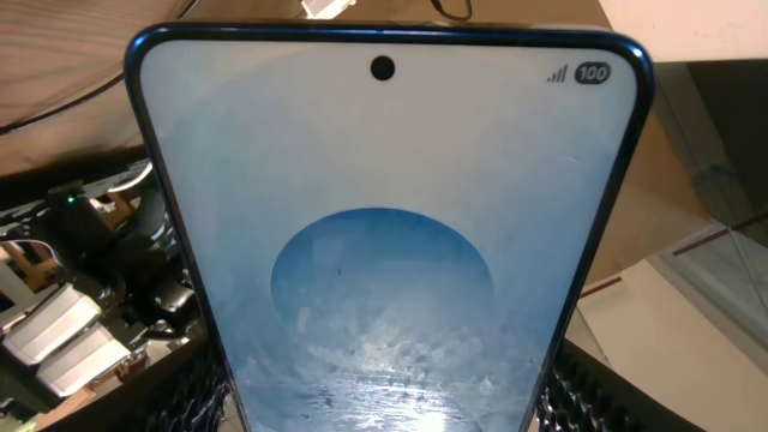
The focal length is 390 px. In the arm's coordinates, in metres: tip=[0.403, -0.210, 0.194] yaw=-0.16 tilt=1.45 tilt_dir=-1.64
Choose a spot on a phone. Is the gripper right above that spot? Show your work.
Phone: pixel (390, 160)
Spot straight below the gripper: (383, 354)
Offset right in the picture ~ 0.030 m
Offset up in the picture ~ 0.013 m
Picture right, in the arm's axes = (cos(yaw), sin(yaw)) = (cos(-0.16), sin(-0.16)) = (0.987, -0.159)
Picture up, in the arm's axes = (-sin(yaw), cos(yaw)) = (0.159, 0.987)
Move = offset right * picture right + offset up * picture up = 0.030 * (0.987, -0.159) + 0.013 * (0.159, 0.987) = (0.032, 0.008) m
Target = tip + move = (0.403, -0.210) + (0.032, 0.008) = (0.435, -0.202) m
Length of the move = sqrt(0.032**2 + 0.008**2) = 0.033 m
Lined up (within 0.02 m)? 0.033 >= 0.02, so no
